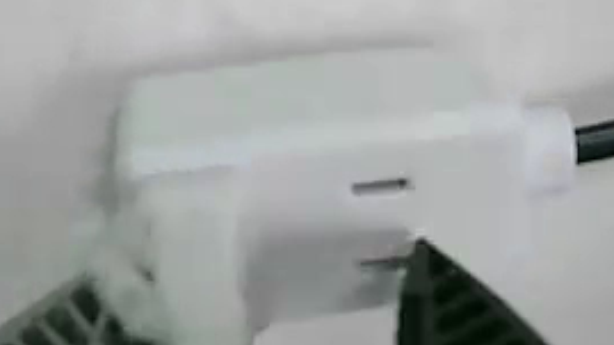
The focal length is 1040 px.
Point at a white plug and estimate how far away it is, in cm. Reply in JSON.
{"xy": [284, 183], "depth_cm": 12.2}
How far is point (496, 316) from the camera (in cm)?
11.0
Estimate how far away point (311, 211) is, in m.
0.12
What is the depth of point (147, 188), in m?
0.12
